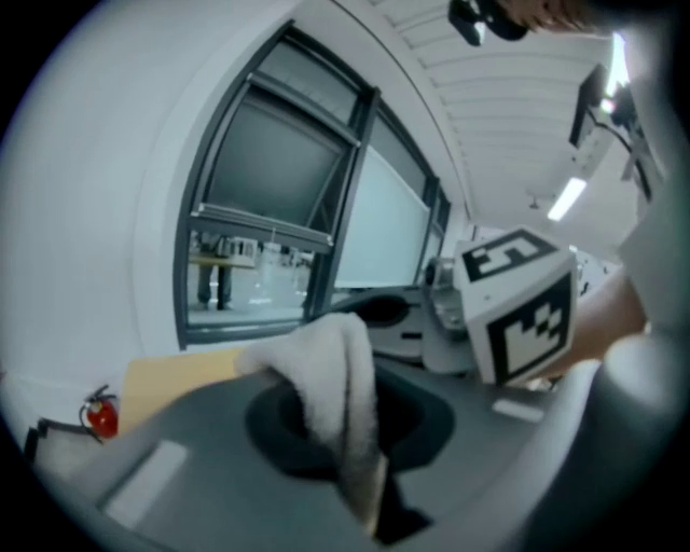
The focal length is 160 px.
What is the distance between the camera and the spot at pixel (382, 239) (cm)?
154.7 centimetres
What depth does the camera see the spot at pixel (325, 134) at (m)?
0.930 metres
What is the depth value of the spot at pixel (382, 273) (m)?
1.678 metres
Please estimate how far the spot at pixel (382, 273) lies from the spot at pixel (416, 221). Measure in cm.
82.4 centimetres
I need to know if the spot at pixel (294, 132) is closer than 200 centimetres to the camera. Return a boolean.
True
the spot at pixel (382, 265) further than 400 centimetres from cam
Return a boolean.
False
